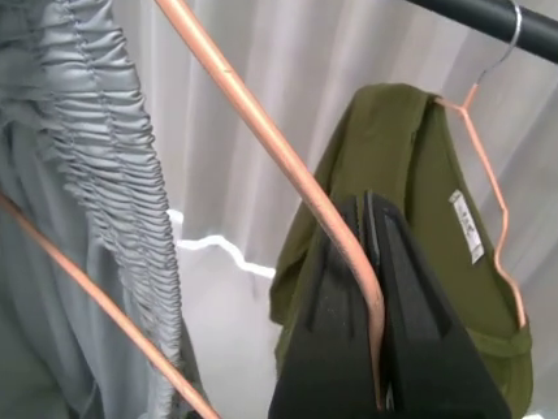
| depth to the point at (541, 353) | 101.7 cm |
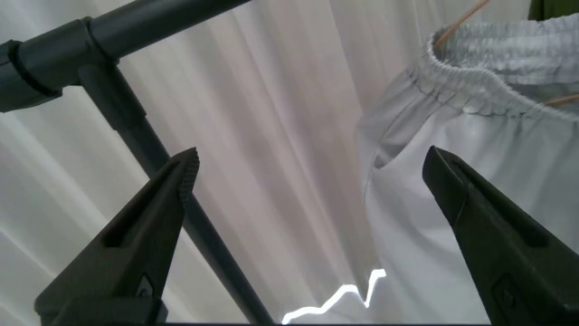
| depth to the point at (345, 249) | 106.0 cm |
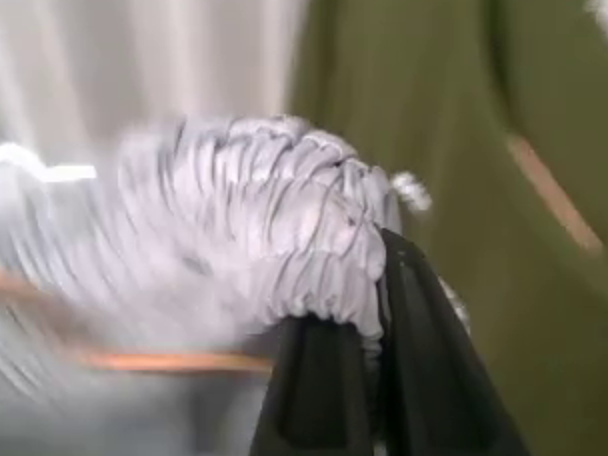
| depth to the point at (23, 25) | 114.5 cm |
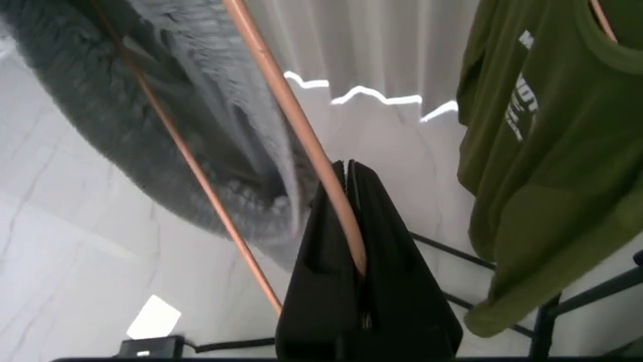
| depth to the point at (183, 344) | 105.4 cm |
